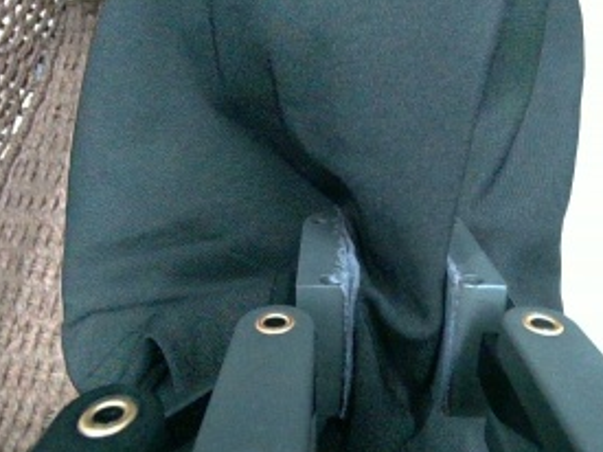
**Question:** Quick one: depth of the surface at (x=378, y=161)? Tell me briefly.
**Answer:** Approximately 80 millimeters.

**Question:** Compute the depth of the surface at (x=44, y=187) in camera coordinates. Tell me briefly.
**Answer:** Maybe 400 millimeters.

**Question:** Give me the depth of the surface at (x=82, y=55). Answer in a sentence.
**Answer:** The surface at (x=82, y=55) sits about 423 millimeters away.

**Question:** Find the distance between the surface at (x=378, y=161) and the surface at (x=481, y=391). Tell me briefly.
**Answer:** Roughly 41 millimeters in a straight line.

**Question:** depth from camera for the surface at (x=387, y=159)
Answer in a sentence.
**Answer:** The depth is 80 millimeters.

